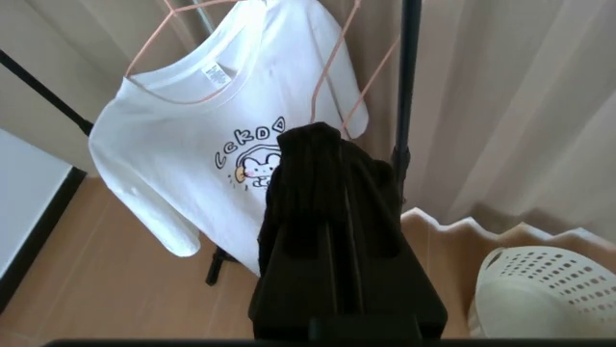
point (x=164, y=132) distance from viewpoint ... 49.7 cm
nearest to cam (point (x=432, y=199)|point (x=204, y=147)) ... point (x=204, y=147)
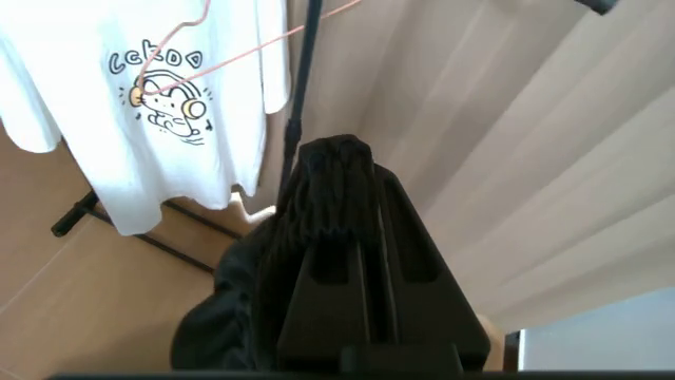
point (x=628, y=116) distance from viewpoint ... 60.9 cm
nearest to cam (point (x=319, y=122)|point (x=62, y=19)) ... point (x=62, y=19)
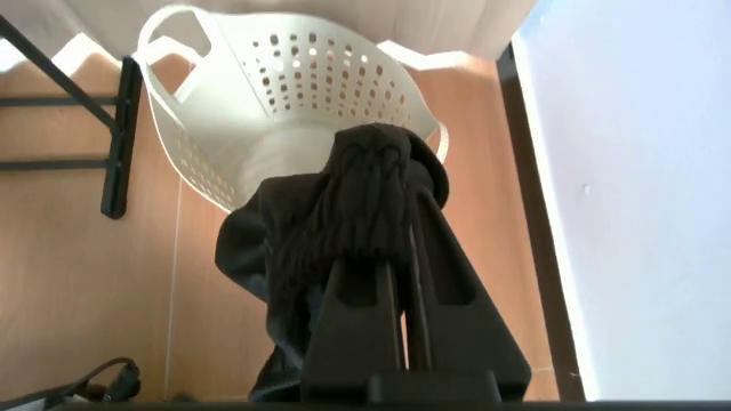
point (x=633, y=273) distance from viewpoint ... 61.2 cm
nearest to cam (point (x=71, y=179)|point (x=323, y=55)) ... point (x=323, y=55)
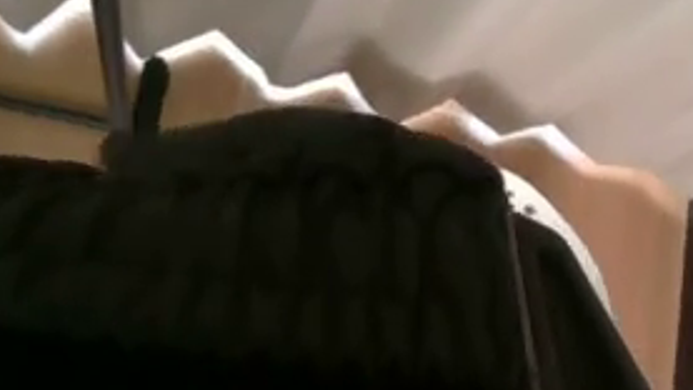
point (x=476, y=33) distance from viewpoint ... 109.0 cm
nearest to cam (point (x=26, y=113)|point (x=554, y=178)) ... point (x=26, y=113)
